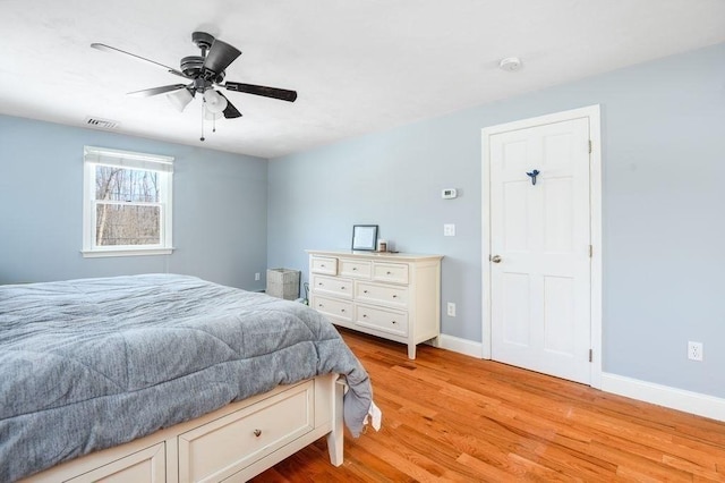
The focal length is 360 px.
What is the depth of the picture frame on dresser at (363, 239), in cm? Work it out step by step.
Edges: (352, 237), (378, 237)
Actual span ≈ 29.9 cm
Apparent span = 378 − 352 = 26 px
Distance = focal length × actual span ÷ apparent span = 360 × 29.9 ÷ 26 = 414.0 cm
